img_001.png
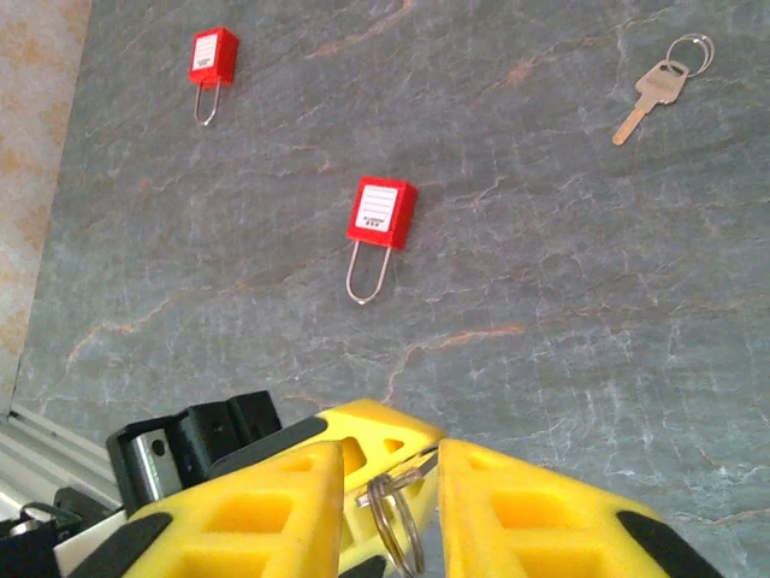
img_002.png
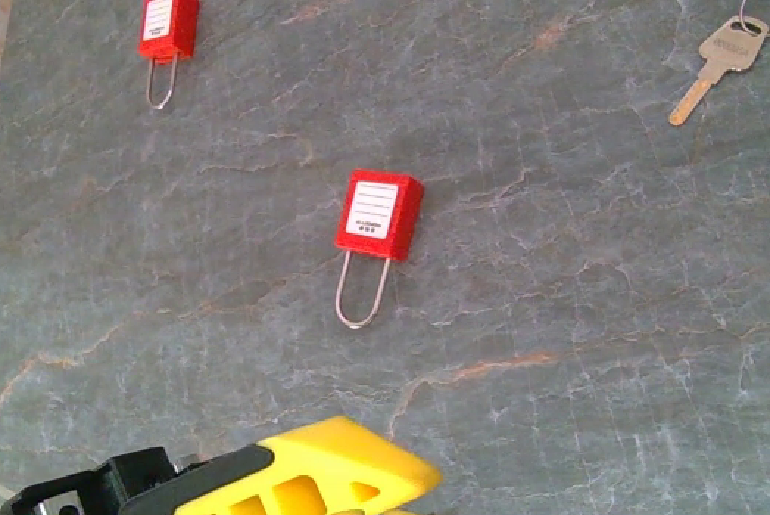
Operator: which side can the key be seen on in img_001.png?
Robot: Right.
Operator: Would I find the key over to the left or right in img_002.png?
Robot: Right.
